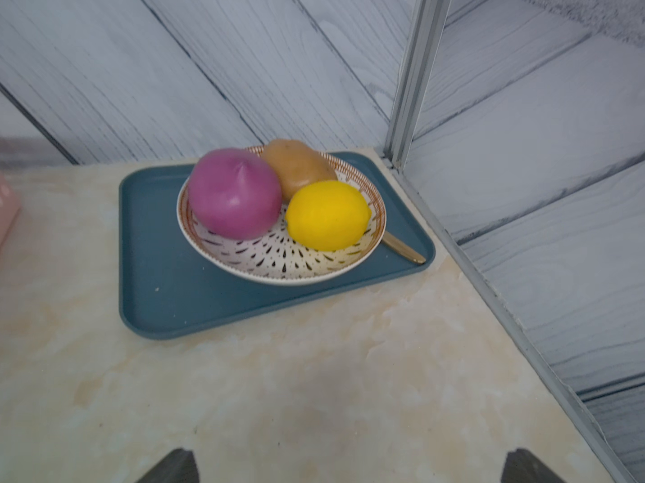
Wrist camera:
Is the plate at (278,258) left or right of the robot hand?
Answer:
With respect to the fingers, the plate at (278,258) is located on the left.
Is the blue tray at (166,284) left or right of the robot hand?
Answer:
With respect to the fingers, the blue tray at (166,284) is located on the left.
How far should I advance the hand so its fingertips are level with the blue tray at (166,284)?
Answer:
The fingertips would draw even with the blue tray at (166,284) after a forward move of 168 millimeters.
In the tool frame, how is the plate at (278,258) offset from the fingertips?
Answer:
The fingertips will meet the plate at (278,258) after a gripper-frame move of 79 millimeters to the left, 27 millimeters down and 199 millimeters forward.
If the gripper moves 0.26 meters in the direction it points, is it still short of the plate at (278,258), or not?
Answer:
no
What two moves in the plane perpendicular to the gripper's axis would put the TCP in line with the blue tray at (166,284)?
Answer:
The sideways and vertical offset from the gripper's axis to the blue tray at (166,284) is 170 millimeters to the left and 37 millimeters down.
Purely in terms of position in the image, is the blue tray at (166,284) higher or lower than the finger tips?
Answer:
In the image, the blue tray at (166,284) appears higher than the finger tips.
